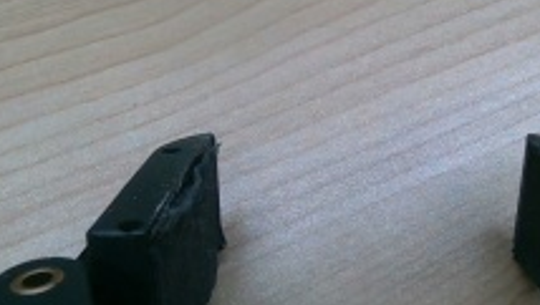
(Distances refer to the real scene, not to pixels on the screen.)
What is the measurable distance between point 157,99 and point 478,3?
84 millimetres

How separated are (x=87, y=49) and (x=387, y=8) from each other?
76mm

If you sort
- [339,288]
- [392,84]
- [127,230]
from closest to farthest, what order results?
[127,230] → [339,288] → [392,84]

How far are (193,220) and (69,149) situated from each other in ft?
0.18

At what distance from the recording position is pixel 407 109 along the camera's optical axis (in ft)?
0.40

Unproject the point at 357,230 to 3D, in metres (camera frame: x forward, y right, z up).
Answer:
(0.110, 0.018, -0.016)

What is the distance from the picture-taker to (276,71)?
130 mm

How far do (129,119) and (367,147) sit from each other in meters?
0.05

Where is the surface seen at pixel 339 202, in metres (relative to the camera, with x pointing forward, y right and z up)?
(0.113, 0.015, -0.010)

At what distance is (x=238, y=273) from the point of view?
0.352 feet

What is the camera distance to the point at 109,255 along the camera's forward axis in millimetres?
69

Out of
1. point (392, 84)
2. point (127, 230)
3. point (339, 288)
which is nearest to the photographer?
point (127, 230)

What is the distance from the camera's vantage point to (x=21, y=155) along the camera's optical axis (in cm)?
12.5

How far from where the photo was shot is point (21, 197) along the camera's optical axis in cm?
11.9

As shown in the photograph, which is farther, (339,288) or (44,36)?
(44,36)

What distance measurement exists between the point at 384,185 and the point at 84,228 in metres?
0.06

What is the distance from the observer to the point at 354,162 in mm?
117

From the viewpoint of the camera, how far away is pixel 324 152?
0.12m

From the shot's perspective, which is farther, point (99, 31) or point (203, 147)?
point (99, 31)

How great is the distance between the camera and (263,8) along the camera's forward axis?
140 mm

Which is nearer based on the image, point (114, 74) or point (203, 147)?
point (203, 147)

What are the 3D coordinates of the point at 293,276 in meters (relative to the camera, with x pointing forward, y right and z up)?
(0.106, 0.005, -0.024)
